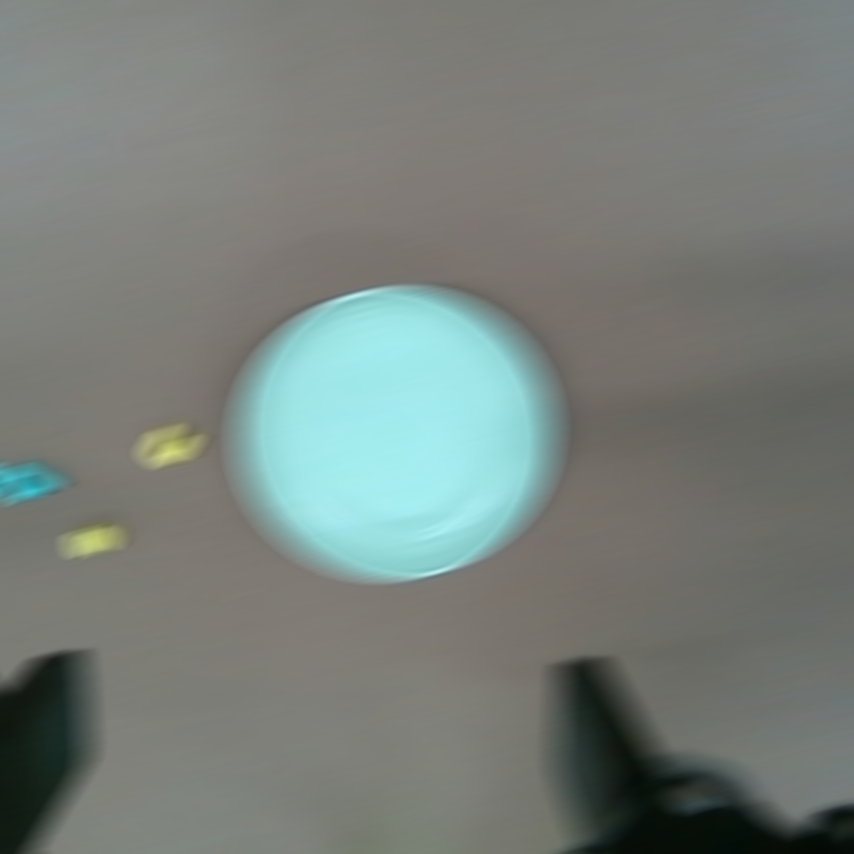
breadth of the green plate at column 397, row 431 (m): 0.199
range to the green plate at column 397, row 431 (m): 0.544
